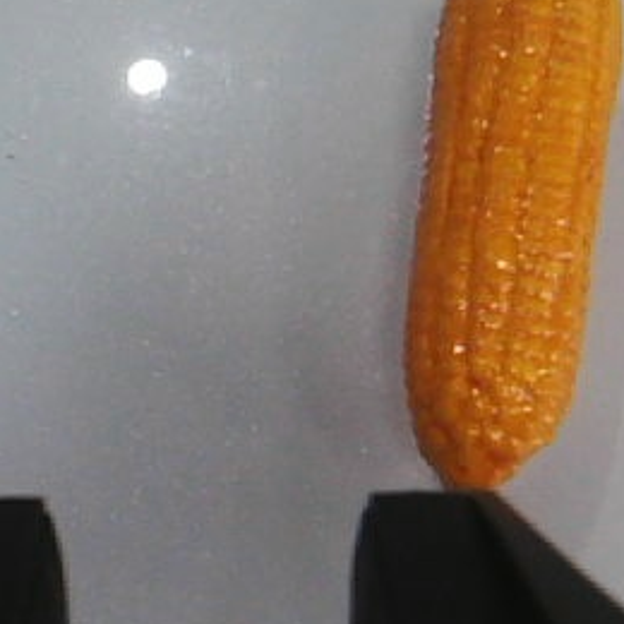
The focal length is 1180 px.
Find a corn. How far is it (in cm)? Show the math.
Pixel: (526, 75)
Opposite edges: (420, 203), (596, 225)
Size in pixels = sqrt((596 - 420)**2 + (225 - 203)**2) = 177 px
True size ~ 3.9 cm
Depth = focal length * true size / size in pixels = 1180 * 3.9 / 177 = 26.0 cm
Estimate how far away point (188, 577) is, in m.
0.284
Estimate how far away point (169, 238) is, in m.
0.318
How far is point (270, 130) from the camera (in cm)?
32.6
